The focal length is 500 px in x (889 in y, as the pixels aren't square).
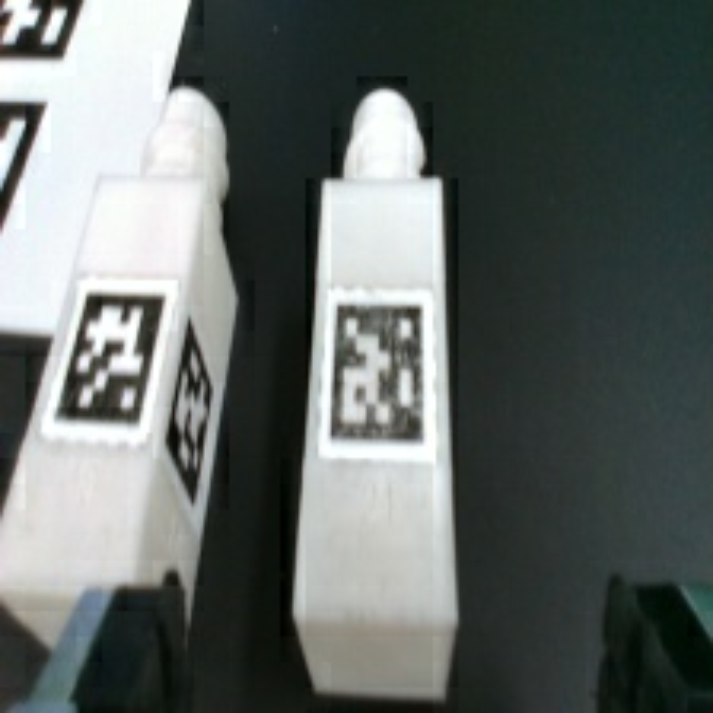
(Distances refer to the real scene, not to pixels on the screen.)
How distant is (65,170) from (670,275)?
19.5cm

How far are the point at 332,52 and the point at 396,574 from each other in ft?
0.423

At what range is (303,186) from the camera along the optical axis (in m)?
0.166

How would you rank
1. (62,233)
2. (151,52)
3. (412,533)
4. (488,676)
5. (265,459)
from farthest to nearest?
(151,52), (62,233), (265,459), (488,676), (412,533)

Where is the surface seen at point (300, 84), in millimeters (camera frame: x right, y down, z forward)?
(-22, -54, 182)

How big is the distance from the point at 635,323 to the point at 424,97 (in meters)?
0.079

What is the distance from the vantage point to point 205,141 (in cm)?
14.7

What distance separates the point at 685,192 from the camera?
159mm

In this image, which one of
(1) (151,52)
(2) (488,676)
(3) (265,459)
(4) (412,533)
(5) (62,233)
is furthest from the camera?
(1) (151,52)

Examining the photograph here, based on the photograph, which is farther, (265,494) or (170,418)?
(265,494)

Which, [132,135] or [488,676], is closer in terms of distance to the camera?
[488,676]

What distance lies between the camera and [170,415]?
11.0 cm

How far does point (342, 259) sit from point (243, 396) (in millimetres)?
43

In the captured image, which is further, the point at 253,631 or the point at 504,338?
the point at 504,338

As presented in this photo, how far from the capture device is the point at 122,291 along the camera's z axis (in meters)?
0.118

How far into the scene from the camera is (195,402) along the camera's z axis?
0.123m

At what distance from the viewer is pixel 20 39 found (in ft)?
0.649

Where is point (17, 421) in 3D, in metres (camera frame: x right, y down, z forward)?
(-0.098, 0.011, 0.143)

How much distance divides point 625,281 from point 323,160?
96mm

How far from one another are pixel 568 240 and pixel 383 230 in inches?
2.69

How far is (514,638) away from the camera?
0.117 m

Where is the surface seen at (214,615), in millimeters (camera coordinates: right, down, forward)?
(-36, 36, 122)

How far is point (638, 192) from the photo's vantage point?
0.160 meters
